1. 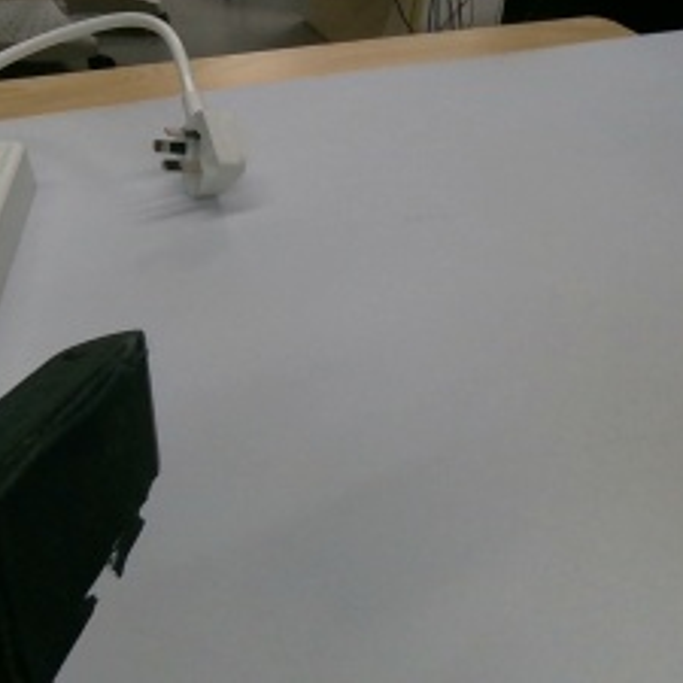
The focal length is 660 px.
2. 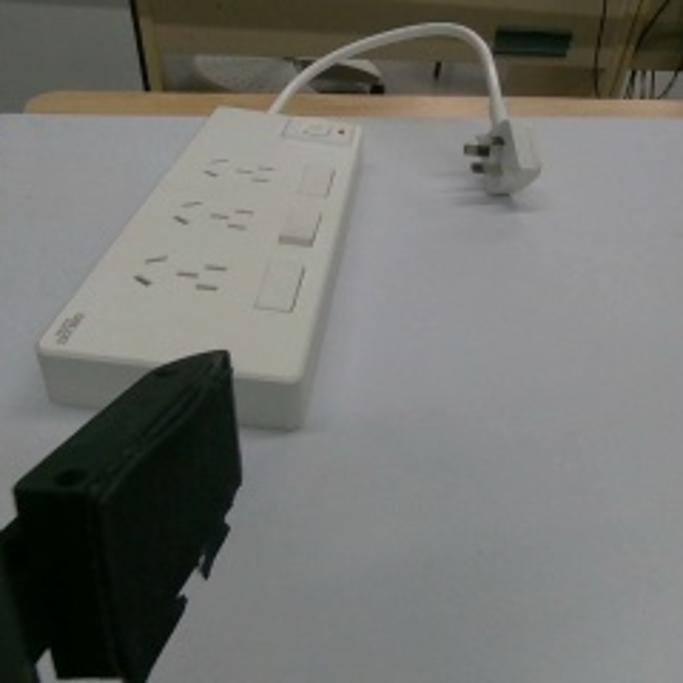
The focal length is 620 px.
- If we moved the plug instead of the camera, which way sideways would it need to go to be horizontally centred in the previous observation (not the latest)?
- Right
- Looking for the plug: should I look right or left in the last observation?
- Right
